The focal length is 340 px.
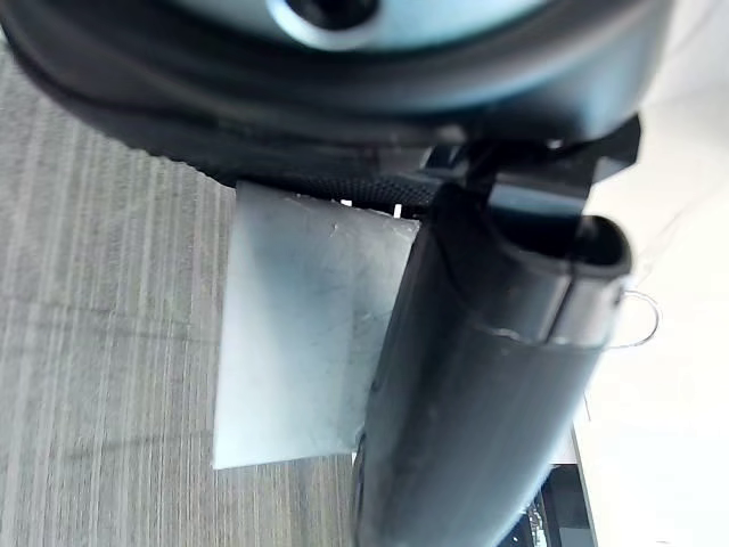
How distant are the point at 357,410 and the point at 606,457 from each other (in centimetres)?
107.5

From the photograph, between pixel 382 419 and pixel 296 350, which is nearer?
pixel 382 419

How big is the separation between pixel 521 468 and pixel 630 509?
1112 millimetres

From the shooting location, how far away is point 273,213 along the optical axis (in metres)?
0.09

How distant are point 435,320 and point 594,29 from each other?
0.138ft

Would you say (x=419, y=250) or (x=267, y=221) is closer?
(x=419, y=250)

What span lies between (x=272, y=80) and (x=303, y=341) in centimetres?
6.4

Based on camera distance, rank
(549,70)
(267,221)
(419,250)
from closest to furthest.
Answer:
(549,70) → (419,250) → (267,221)

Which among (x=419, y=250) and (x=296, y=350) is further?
(x=296, y=350)

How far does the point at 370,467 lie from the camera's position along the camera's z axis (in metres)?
0.07

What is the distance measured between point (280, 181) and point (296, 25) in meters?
0.04

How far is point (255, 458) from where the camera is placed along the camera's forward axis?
9.2 cm

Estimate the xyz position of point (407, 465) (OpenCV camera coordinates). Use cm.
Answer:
(0.5, 3.4, 6.6)

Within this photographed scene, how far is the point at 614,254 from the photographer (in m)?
0.05

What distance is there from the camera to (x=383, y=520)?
0.07m

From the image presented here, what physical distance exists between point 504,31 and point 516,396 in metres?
0.05

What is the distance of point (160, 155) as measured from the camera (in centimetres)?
6.2

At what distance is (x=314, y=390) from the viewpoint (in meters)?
0.10

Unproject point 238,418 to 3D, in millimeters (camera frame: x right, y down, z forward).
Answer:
(-37, 34, 90)

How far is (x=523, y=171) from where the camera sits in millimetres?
50

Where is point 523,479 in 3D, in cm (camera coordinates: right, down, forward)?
(2.7, 3.5, 6.4)

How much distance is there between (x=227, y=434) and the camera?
3.55 inches

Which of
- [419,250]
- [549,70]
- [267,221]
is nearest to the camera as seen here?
[549,70]
